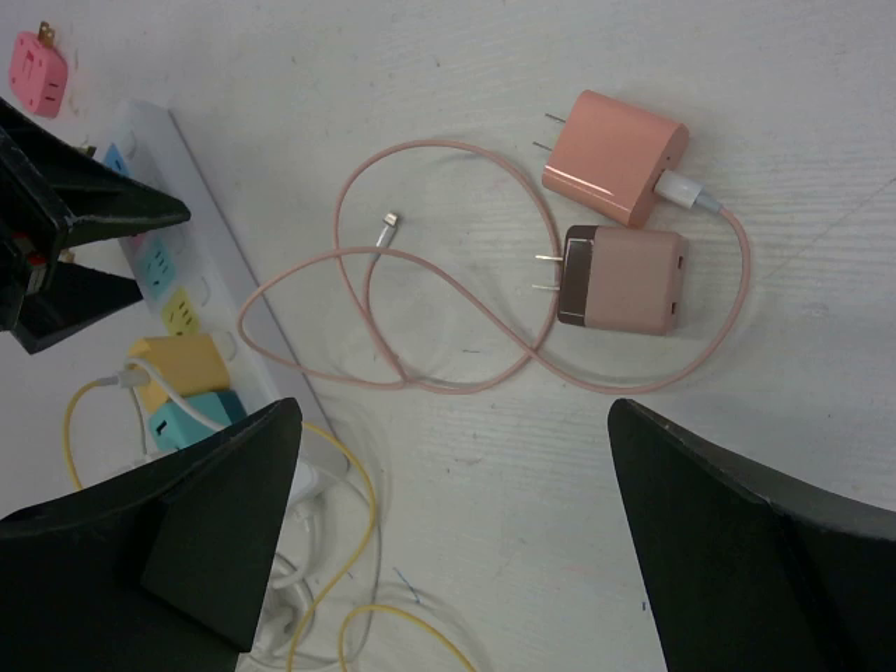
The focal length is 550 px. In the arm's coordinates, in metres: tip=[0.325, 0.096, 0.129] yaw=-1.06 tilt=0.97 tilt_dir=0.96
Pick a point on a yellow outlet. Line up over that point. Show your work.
Yellow outlet: at (178, 315)
Spot straight below the gripper: (595, 375)
Error right in the image ≈ -0.270 m
Error up in the image ≈ 0.029 m
Image right, in the arm's axes = (cos(yaw), sin(yaw)) = (cos(-1.06), sin(-1.06)) = (0.489, -0.872)
Image up, in the arm's axes = (-sin(yaw), cos(yaw)) = (0.872, 0.489)
Move = error right × image right + error up × image up = -0.270 × (0.489, -0.872) + 0.029 × (0.872, 0.489) = (-0.107, 0.250) m
Target = tip + move = (0.325, 0.096) + (-0.107, 0.250) = (0.218, 0.346) m
Length of the move = √((-0.107)² + 0.250²) = 0.272 m
Lined up already (within 0.02 m)? 0.272 ≥ 0.02, so no
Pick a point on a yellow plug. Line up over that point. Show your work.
Yellow plug: at (188, 363)
Spot straight below the gripper: (595, 375)
Error right in the image ≈ -0.227 m
Error up in the image ≈ 0.000 m
Image right, in the arm's axes = (cos(yaw), sin(yaw)) = (cos(-1.06), sin(-1.06)) = (0.489, -0.872)
Image up, in the arm's axes = (-sin(yaw), cos(yaw)) = (0.872, 0.489)
Move = error right × image right + error up × image up = -0.227 × (0.489, -0.872) + 0.000 × (0.872, 0.489) = (-0.111, 0.198) m
Target = tip + move = (0.325, 0.096) + (-0.111, 0.198) = (0.214, 0.294) m
Length of the move = √((-0.111)² + 0.198²) = 0.227 m
Lined up already (within 0.02 m)? 0.227 ≥ 0.02, so no
